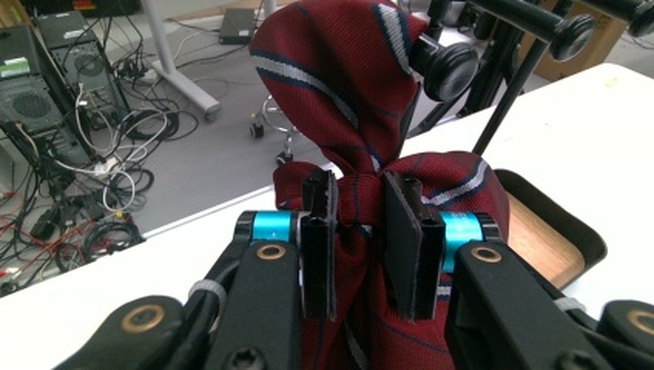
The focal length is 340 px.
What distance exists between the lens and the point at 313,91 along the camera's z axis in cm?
11.3

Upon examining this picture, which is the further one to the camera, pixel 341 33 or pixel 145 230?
pixel 145 230

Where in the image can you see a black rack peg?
(451, 70)

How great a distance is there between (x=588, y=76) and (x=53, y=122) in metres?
1.37

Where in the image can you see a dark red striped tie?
[363,99]

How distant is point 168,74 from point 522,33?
147.4 cm

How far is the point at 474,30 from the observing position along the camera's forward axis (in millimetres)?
2077

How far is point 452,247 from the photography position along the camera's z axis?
0.08m

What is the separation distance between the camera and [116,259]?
25.6cm

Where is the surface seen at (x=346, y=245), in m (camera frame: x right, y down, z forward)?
(0.006, 0.019, 0.101)

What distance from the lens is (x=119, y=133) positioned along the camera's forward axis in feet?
4.21

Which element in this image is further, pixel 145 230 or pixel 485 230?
pixel 145 230

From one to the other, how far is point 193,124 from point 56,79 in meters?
0.47

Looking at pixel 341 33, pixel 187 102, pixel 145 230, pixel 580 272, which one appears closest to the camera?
pixel 341 33

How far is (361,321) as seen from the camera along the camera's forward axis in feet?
0.32

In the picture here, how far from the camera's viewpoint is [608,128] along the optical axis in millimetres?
416

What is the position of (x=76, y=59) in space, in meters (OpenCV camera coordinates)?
(-0.851, -0.426, 1.130)

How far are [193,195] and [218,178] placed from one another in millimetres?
108

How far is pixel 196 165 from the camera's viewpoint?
1.23 meters
